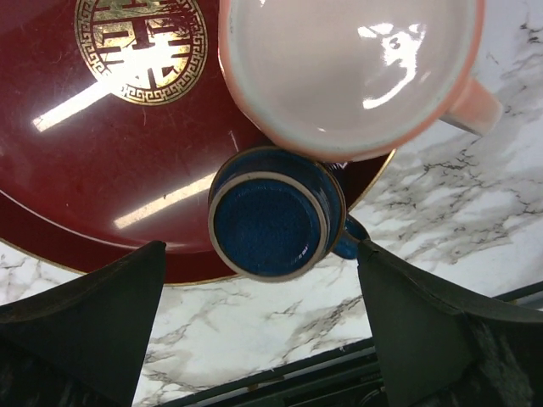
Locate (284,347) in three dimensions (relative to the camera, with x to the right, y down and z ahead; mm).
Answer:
(10, 126, 295)

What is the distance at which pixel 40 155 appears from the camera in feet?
0.675

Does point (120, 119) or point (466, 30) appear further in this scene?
point (120, 119)

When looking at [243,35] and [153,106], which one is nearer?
[243,35]

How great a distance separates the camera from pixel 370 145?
4.32 inches

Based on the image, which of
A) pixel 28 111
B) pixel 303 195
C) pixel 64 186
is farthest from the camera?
pixel 64 186

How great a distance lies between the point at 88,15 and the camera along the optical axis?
0.569ft

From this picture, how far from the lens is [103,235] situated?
0.232 meters

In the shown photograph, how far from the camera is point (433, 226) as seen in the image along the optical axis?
0.244 m

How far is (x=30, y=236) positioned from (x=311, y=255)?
7.46 inches

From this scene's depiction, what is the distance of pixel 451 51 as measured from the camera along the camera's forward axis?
9.8cm

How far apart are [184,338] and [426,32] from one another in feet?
0.919

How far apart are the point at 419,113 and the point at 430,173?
0.441 ft

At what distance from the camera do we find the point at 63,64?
0.184 metres

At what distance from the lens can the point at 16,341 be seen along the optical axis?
0.063 metres

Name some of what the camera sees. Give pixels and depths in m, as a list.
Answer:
- small blue glazed ceramic mug (276, 225): 0.136 m
- marble desk (475, 196): 0.234 m
- round red lacquered tray (103, 169): 0.211 m
- pink ceramic mug (348, 75): 0.101 m

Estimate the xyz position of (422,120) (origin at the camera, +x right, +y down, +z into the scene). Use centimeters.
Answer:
(4.7, -2.7, 10.6)

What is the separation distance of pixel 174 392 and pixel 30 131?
260 millimetres
